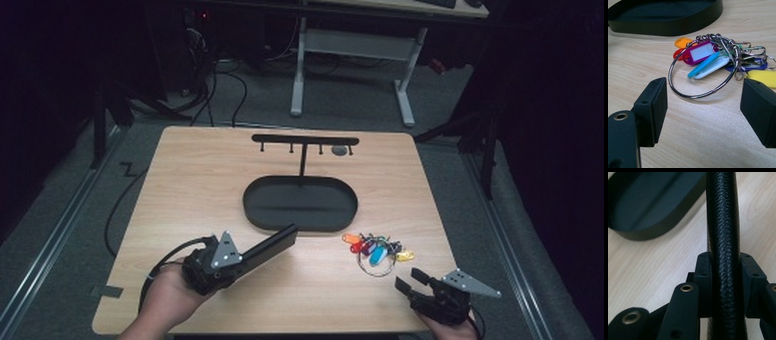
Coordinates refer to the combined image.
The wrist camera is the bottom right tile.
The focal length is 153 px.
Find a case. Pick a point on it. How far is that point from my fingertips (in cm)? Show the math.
Where the fingertips would meet: at (721, 266), depth ≈ 11.4 cm
Case: at (722, 214), depth ≈ 9.8 cm
Ahead = object depth − fingertip depth = 9.8 − 11.4 = -1.6 cm
Right of the fingertips ≈ -0.1 cm
Down from the fingertips ≈ -3.5 cm
Total distance = √(ahead² + right² + down²) = √((-1.6)² + (-0.1)² + (-3.5)²) = 3.8 cm
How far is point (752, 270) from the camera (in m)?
0.084
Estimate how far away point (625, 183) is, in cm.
28.8
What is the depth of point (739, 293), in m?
0.088
